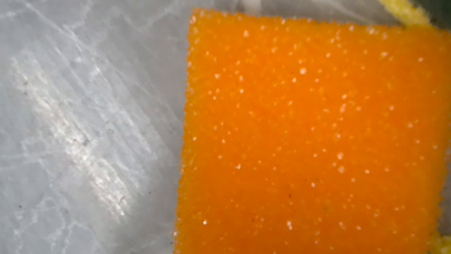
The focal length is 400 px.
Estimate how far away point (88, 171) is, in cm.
12.7
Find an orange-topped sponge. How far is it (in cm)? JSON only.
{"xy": [320, 125], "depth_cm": 9.8}
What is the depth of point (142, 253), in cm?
13.1
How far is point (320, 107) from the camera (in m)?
0.097
